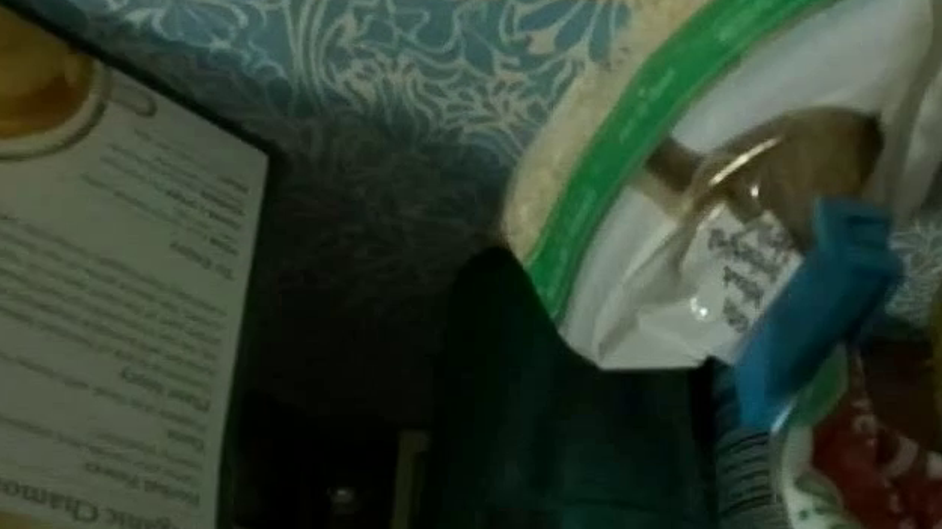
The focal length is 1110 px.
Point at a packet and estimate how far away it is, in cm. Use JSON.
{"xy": [776, 100], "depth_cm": 18.7}
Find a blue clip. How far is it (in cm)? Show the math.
Position in the image: (831, 303)
Opposite edges: (776, 298), (859, 340)
Apparent size = √((859 - 776)² + (340 - 298)²) = 93 px
True size ≈ 1.5 cm
Depth = focal length × true size / apparent size = 1110 × 1.5 / 93 = 17.9 cm
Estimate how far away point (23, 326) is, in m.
0.196
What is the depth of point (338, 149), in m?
0.256
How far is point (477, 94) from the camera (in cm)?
24.1
